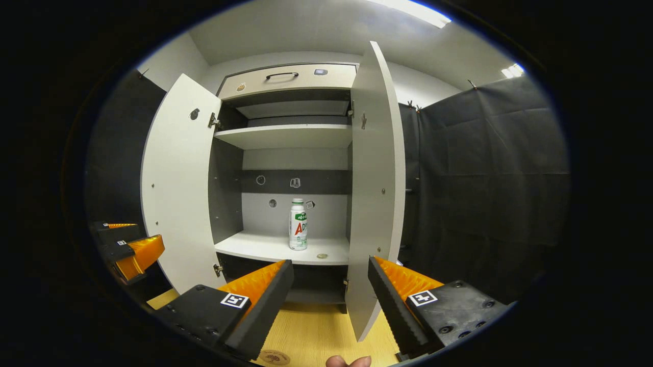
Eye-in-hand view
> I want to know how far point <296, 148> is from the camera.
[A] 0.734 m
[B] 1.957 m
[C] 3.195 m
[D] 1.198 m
[A]
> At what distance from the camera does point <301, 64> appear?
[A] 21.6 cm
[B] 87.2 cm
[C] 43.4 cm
[C]
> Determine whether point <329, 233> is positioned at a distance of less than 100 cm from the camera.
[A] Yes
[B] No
[A]
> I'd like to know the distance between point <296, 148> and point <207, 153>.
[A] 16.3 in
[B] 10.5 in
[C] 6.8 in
[A]
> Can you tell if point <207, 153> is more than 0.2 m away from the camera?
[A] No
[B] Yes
[B]
